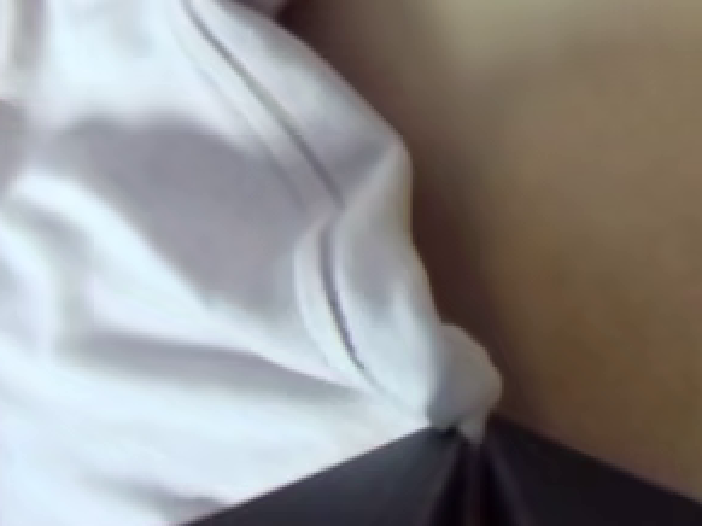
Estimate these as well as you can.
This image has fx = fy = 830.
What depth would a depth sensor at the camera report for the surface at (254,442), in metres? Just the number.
0.157
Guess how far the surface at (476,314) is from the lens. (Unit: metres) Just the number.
0.146
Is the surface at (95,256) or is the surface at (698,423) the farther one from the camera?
surface at (95,256)
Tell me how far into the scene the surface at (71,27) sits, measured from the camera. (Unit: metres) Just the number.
0.191
